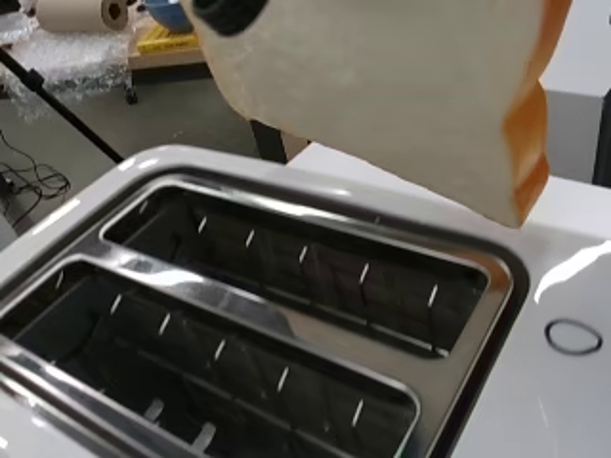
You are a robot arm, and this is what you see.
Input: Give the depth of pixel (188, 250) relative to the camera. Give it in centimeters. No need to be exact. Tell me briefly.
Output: The depth of pixel (188, 250) is 25 centimeters.
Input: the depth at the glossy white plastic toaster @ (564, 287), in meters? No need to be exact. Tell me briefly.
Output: From the viewpoint of this photo, the glossy white plastic toaster @ (564, 287) is 0.16 meters away.
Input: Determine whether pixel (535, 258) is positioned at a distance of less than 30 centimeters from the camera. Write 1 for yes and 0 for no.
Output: 1
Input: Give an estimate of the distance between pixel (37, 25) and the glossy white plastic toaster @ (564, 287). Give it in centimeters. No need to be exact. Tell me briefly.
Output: A string stretched from pixel (37, 25) to the glossy white plastic toaster @ (564, 287) would measure 148 centimeters.
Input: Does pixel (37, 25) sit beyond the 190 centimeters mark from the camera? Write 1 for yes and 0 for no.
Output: 0
